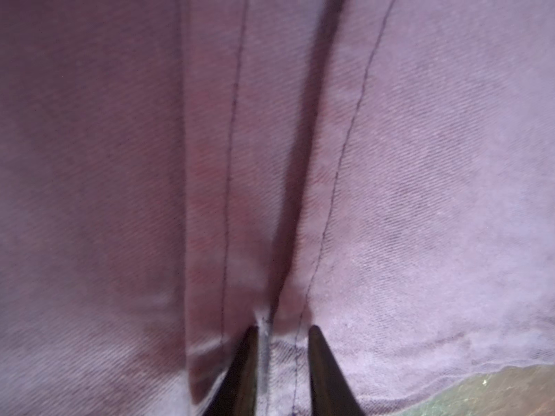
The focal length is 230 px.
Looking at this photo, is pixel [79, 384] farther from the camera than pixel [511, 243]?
no

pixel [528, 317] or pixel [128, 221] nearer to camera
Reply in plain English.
pixel [128, 221]

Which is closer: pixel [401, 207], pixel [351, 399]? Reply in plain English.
Closer: pixel [351, 399]

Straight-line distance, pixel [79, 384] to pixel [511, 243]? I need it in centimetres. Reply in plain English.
They're about 19.6 cm apart.

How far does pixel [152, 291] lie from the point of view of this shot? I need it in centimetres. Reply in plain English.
Pixel [152, 291] sits about 8.6 cm away.

